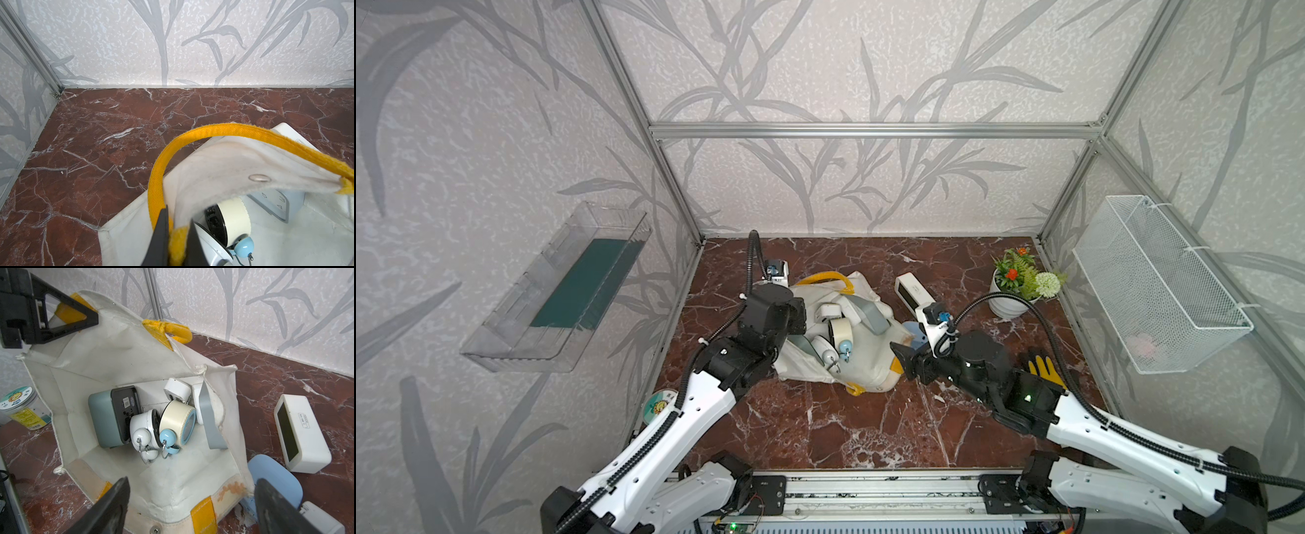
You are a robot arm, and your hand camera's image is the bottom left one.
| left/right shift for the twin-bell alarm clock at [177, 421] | Left by 2.7 centimetres |
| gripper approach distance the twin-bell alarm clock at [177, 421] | 19.0 centimetres |
